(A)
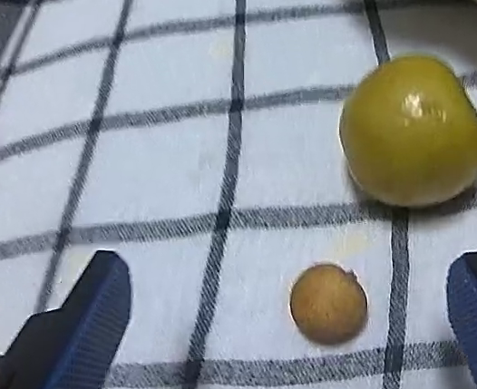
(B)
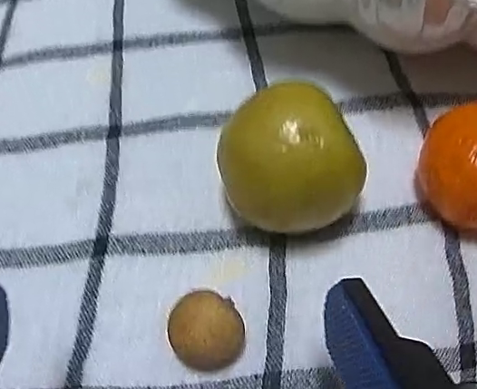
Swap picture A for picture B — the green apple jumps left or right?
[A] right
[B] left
[B]
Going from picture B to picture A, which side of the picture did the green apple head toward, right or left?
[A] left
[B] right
[B]
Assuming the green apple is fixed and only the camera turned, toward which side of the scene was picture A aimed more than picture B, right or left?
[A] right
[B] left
[B]
